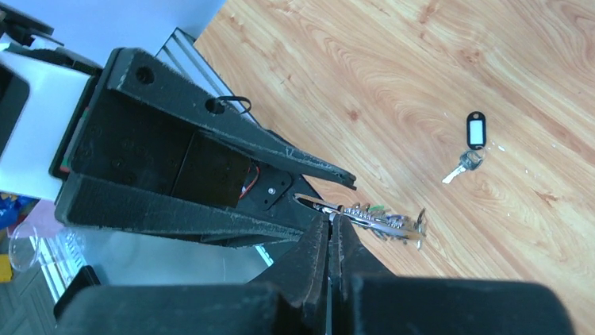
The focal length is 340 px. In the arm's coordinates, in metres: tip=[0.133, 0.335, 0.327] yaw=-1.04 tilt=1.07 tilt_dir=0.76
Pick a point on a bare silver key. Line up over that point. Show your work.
Bare silver key: pixel (470, 159)
Going straight down, the gripper lands at: (422, 227)
Error right in the image ~ 0.061 m
Error up in the image ~ 0.082 m
Image right, in the arm's axes = (cos(yaw), sin(yaw)) = (cos(-1.04), sin(-1.04)) = (0.506, -0.862)
Image up, in the arm's axes = (-sin(yaw), cos(yaw)) = (0.862, 0.506)
Move = error right * image right + error up * image up = 0.061 * (0.506, -0.862) + 0.082 * (0.862, 0.506) = (0.102, -0.011) m
Target = tip + move = (0.133, 0.335) + (0.102, -0.011) = (0.235, 0.324) m
Distance to move = sqrt(0.102**2 + (-0.011)**2) = 0.103 m
Lined up to begin with (within 0.02 m)? 0.103 >= 0.02, so no
